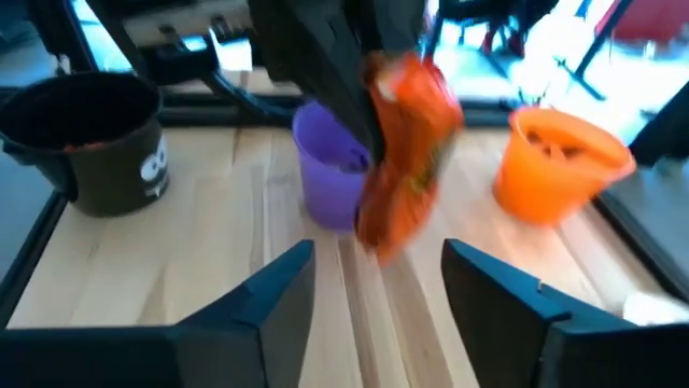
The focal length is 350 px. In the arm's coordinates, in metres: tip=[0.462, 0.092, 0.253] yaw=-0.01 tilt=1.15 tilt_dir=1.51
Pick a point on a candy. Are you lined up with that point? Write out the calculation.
Candy: pixel (404, 151)
Going straight down, the gripper lands: below the picture
Error right in the picture ≈ 0.005 m
Error up in the picture ≈ 0.029 m
Picture right, in the arm's axes = (cos(yaw), sin(yaw)) = (cos(-0.01), sin(-0.01)) = (1.000, -0.010)
Picture up, in the arm's axes = (-sin(yaw), cos(yaw)) = (0.010, 1.000)
Move = error right × picture right + error up × picture up = 0.005 × (1.000, -0.010) + 0.029 × (0.010, 1.000) = (0.005, 0.029) m
Target = tip + move = (0.462, 0.092) + (0.005, 0.029) = (0.467, 0.121) m
Length of the move = √(0.005² + 0.029²) = 0.029 m
Lined up (within 0.02 m)? 0.029 ≥ 0.02, so no
